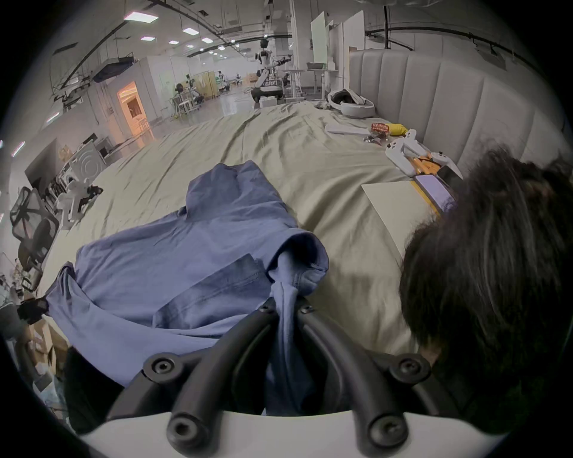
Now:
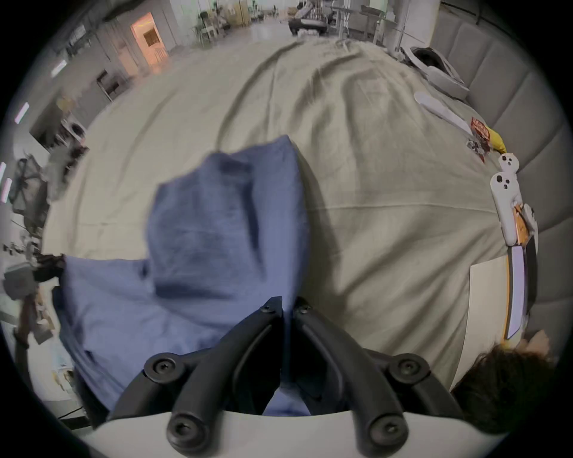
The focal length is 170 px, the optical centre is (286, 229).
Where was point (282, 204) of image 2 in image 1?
[250, 179]
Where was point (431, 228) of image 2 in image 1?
[326, 177]
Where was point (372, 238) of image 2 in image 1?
[291, 185]
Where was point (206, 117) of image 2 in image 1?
[209, 161]
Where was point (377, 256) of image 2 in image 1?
[294, 190]
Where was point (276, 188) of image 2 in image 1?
[247, 176]
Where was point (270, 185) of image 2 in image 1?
[245, 177]
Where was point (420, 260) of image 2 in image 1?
[319, 188]
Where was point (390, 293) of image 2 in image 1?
[304, 200]
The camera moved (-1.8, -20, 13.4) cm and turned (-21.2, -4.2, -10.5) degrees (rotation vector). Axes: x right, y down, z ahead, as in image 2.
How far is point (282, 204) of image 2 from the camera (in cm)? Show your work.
In image 1: (250, 179)
Lens distortion: small
Without the rotation = (250, 179) rotated by (21.2, 4.2, 10.5) degrees = (275, 93)
Parallax in y = 93 - 204 = -111 px
Pixels from centre = 93 - 229 = -136 px
Depth = (focal length · move down - pixels from centre · move ahead) / parallax = (170 · (-20) - (-136) · 13.4) / (-111) = (-3400 - (-1822.4)) / (-111) = -1577.6 / (-111) = 14.2 cm
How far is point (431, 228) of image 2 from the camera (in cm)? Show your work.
In image 1: (326, 177)
Lens distortion: too large to triangulate
Depth by eye ≈ 13.4 cm
